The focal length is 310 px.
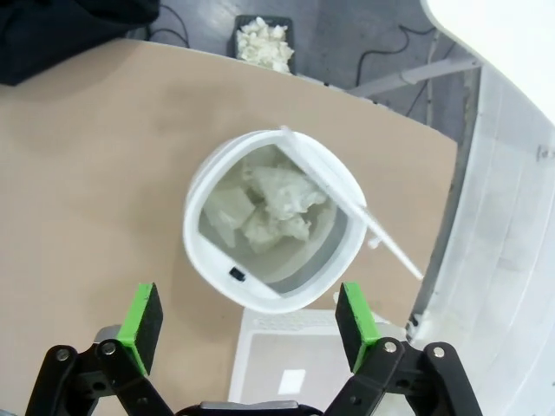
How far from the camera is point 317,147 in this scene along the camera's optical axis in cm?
22.2

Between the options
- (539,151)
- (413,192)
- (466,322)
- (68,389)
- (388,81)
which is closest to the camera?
(68,389)

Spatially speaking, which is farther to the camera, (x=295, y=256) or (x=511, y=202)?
(x=511, y=202)

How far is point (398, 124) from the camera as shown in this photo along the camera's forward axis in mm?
390

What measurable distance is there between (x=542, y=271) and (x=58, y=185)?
4.850ft

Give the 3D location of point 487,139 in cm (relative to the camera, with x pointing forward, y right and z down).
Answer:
(133.3, 107.2, -39.3)

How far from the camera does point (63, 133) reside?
0.282m

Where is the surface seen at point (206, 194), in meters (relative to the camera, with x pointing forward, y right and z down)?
(0.213, -0.049, -0.015)

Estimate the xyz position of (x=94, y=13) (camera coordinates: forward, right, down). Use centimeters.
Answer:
(23.2, -18.5, -20.4)

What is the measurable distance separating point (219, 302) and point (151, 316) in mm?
266

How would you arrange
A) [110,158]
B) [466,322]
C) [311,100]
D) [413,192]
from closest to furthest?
[110,158], [311,100], [413,192], [466,322]

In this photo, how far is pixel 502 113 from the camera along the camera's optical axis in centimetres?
124.7

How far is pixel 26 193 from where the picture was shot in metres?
0.282

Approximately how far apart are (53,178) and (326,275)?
307 mm

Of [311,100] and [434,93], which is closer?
[311,100]

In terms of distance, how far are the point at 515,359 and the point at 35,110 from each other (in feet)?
5.187

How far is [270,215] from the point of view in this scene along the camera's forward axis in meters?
0.309

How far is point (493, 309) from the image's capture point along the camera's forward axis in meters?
1.121

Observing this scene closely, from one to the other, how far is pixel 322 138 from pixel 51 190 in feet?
1.058

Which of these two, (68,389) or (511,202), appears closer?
(68,389)

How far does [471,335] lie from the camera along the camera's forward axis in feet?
3.921

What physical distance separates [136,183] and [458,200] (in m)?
1.604

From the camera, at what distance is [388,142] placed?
391 millimetres
